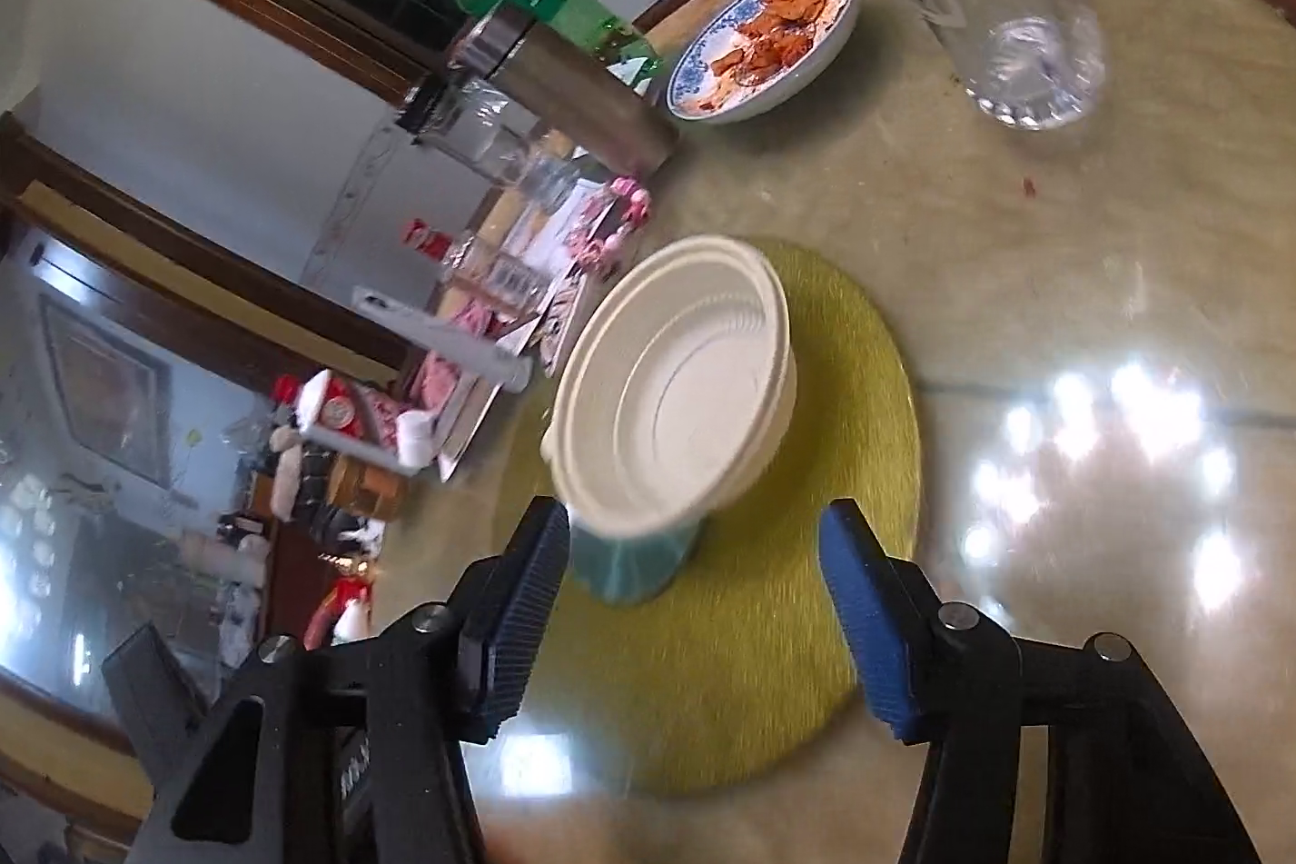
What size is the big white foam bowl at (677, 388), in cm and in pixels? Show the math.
Real span ≈ 13.7 cm
Edges: (607, 538), (749, 246)
Span in pixels = sqrt((749 - 607)^2 + (538 - 246)^2) = 325 px
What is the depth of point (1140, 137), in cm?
18.7
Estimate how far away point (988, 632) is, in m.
0.072
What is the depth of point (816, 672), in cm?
19.5
